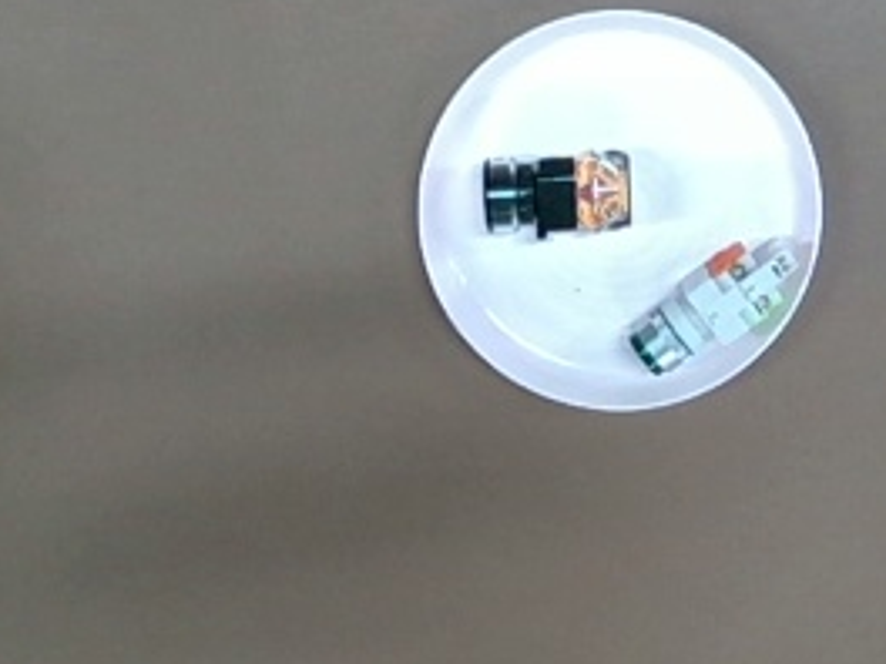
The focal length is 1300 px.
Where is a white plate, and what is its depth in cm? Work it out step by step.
Pixel: (646, 85)
Edges: (421, 211), (820, 211)
Span in pixels = 820 − 421 = 399 px
Real span ≈ 18.4 cm
Depth = focal length × real span / span in pixels = 1300 × 18.4 / 399 = 59.9 cm
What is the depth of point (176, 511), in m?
0.645
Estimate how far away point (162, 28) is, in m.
0.610
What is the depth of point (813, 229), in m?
0.599
